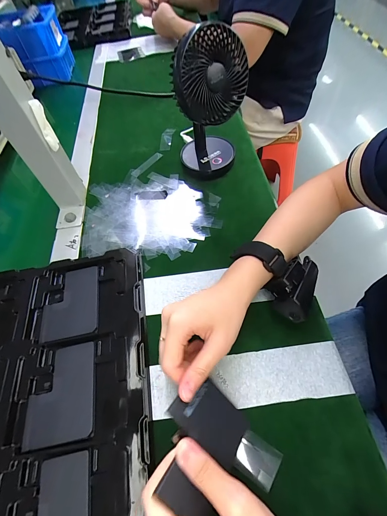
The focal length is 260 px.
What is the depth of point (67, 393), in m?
0.267
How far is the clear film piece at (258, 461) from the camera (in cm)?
23.6
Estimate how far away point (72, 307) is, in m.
0.319
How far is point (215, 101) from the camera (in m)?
0.337
